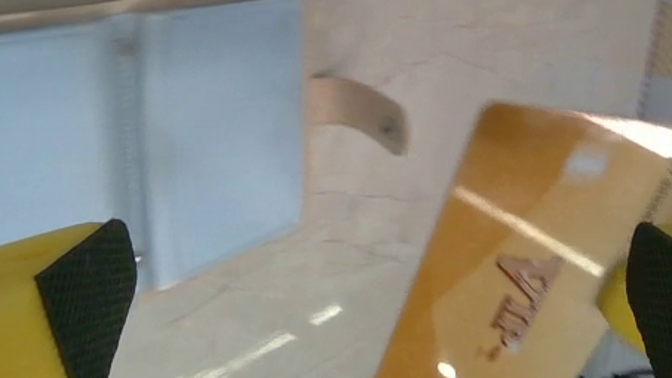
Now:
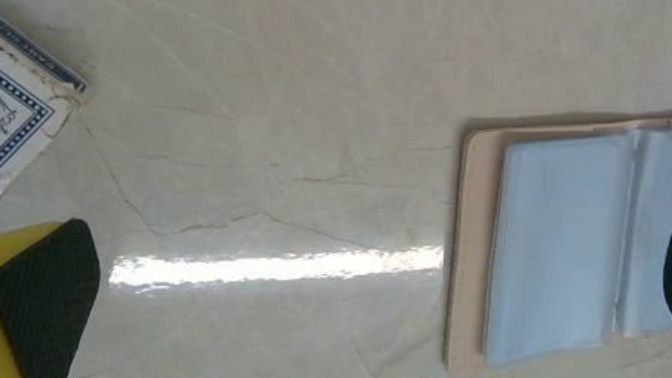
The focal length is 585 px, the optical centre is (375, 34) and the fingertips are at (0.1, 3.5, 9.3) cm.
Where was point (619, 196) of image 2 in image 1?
[109, 104]
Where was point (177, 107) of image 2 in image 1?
out of view
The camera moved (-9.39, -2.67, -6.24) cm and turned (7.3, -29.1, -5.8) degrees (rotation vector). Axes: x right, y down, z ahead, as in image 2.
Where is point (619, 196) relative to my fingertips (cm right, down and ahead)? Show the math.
In image 1: (109, 104)
Lens distortion: small
Without the rotation = (109, 104) rotated by (-7.3, 29.1, 5.8) degrees = (412, 162)
Disparity in x = 412 − 619 = -207 px
Pixels from centre = 412 − 375 = 37 px
Depth = (focal length × move right − pixels from centre × move ahead) / disparity = (585 × (-9.39) − 37 × (-6.24)) / (-207) = (-5493.15 − (-230.88)) / (-207) = -5262.27 / (-207) = 25.4 cm
Right of the camera = (x − centre x) × depth / focal length = (619 − 375) × 25.4 / 585 = 10.6 cm
Down from the camera = (y − centre y) × depth / focal length = (196 − 34) × 25.4 / 585 = 7.0 cm
From the fingertips = (right, down, depth) − fingertips = (10.6, 7.0, 25.4) − (0.1, 3.5, 9.3) = (10.5, 3.5, 16.1) cm
Between the fingers? no
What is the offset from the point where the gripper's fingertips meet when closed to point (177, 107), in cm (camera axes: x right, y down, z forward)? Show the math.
In image 1: out of view, so can't triangulate
Depth by eye ≈ 19.0 cm
Right of the camera = (x − centre x) × depth / focal length = (177 − 375) × 19.0 / 585 = -6.4 cm
Down from the camera = (y − centre y) × depth / focal length = (107 − 34) × 19.0 / 585 = 2.4 cm
From the fingertips = (right, down, depth) − fingertips = (-6.4, 2.4, 19.0) − (0.1, 3.5, 9.3) = (-6.5, -1.1, 9.7) cm
Between the fingers? no
